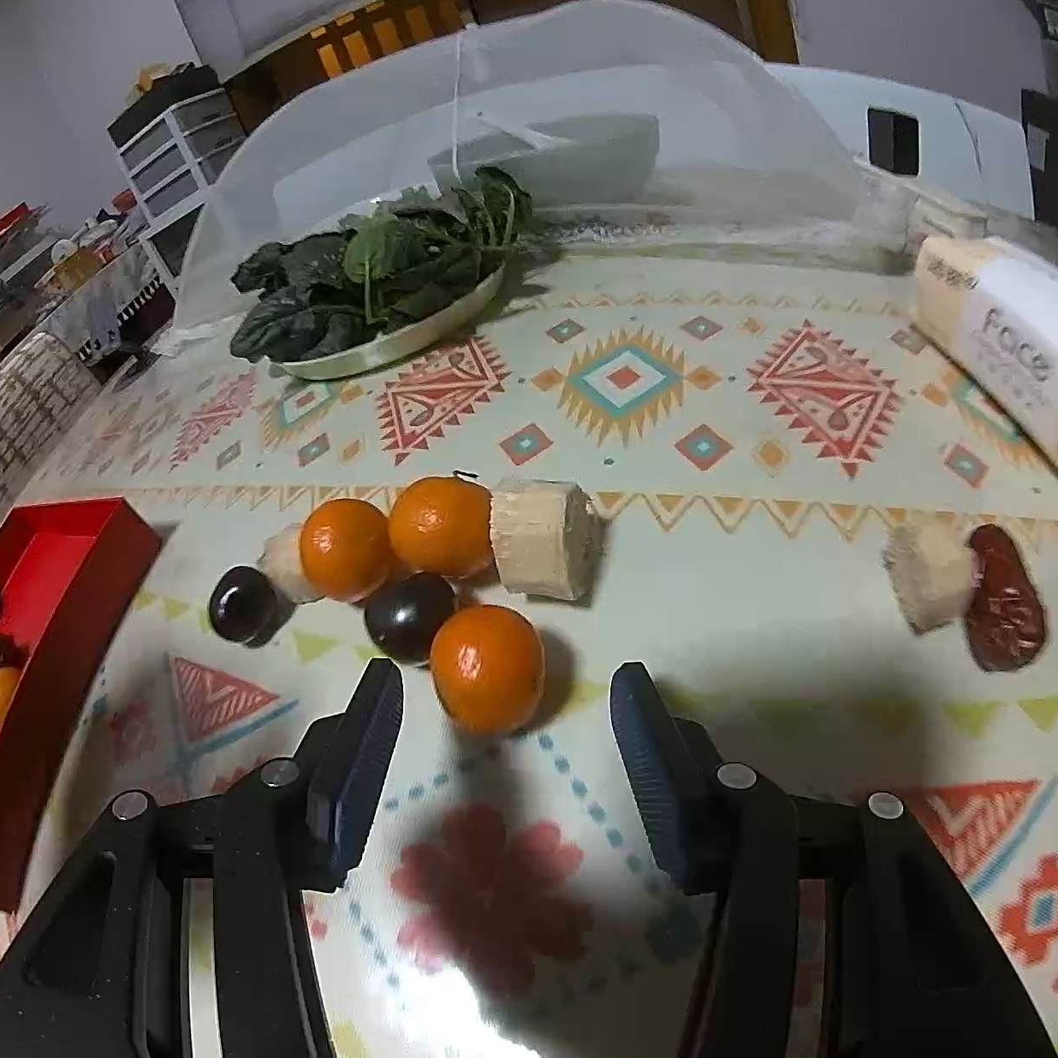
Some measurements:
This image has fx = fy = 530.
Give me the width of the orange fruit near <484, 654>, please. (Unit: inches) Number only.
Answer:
1.1
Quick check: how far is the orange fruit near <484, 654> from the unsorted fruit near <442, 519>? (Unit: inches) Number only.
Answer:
1.9
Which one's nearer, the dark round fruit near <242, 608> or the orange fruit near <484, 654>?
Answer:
orange fruit
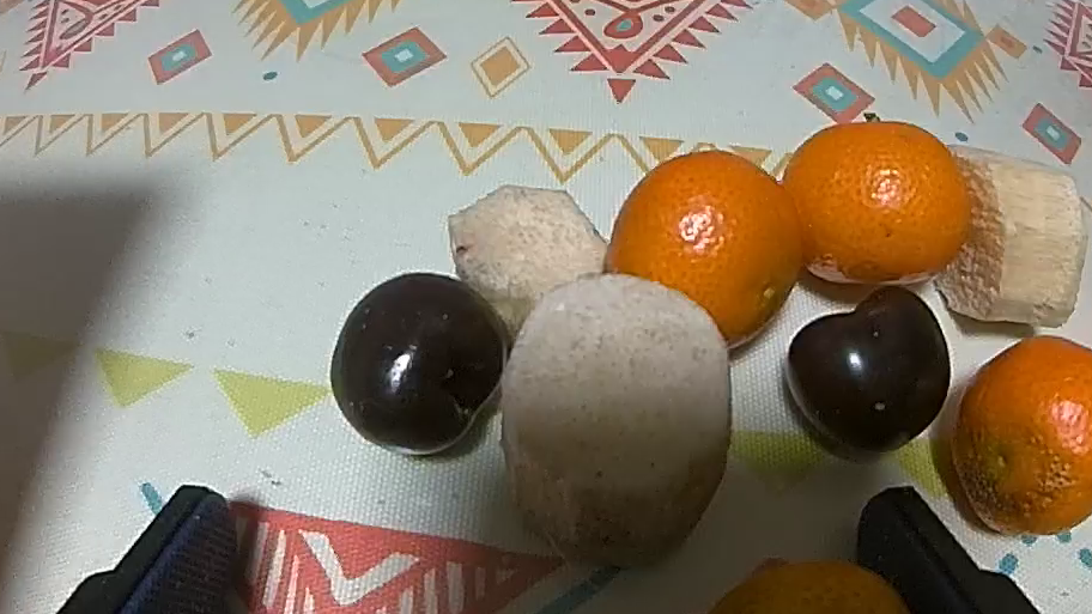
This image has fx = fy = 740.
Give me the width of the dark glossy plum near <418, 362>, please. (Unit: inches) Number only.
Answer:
1.0
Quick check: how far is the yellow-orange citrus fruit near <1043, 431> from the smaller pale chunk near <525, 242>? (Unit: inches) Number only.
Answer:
3.6
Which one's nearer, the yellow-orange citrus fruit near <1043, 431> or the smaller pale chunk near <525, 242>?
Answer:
yellow-orange citrus fruit
